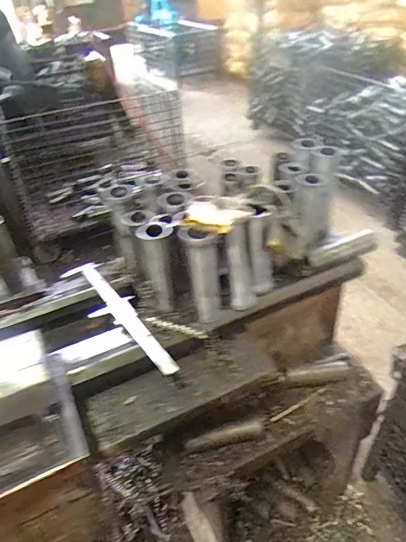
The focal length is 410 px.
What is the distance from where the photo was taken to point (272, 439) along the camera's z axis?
3.097 ft

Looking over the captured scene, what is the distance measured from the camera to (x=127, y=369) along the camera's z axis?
2.423ft

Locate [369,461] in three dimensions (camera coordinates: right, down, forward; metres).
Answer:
(0.556, 0.637, 1.385)

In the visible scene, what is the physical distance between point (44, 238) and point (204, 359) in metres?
1.82

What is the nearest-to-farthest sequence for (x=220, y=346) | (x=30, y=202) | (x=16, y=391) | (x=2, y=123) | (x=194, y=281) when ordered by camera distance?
1. (x=16, y=391)
2. (x=194, y=281)
3. (x=220, y=346)
4. (x=2, y=123)
5. (x=30, y=202)

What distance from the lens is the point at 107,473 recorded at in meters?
1.35

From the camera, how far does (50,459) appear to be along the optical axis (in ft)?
1.89

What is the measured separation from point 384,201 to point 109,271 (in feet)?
6.92

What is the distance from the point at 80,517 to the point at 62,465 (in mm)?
154

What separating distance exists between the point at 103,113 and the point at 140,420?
2107 millimetres

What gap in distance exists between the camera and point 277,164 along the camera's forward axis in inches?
38.25

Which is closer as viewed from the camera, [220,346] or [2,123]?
[220,346]

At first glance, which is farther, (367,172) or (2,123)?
(367,172)

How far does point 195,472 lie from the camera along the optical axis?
2.907 ft

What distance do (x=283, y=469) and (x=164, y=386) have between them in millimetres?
716

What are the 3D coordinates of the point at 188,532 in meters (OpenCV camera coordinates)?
(-0.045, 0.796, 1.262)

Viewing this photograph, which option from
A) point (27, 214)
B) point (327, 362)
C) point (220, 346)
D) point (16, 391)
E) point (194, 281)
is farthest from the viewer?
point (27, 214)

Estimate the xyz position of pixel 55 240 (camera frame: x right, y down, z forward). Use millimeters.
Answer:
(-846, -176, 2378)

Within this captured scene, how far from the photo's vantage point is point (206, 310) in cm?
76.7

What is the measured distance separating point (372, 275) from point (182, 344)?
163.9cm

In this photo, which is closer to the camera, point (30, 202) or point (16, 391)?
point (16, 391)

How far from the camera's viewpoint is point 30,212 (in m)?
2.29

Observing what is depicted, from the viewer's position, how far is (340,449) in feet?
4.16
